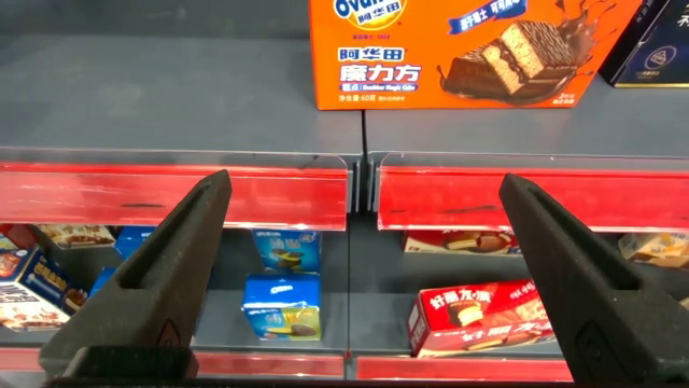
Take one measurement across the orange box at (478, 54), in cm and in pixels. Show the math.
Real size ≈ 17.5 cm
Endpoints: (312, 54), (607, 54)
Size in pixels = 607 - 312 = 295 px
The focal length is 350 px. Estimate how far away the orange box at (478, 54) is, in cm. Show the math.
Depth = focal length × real size / size in pixels = 350 × 17.5 / 295 = 20.8 cm
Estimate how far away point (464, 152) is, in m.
0.209
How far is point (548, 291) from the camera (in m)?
0.096
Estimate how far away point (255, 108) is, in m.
0.237
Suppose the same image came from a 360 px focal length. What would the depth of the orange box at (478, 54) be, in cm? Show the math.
Depth = focal length × real size / size in pixels = 360 × 17.5 / 295 = 21.4 cm
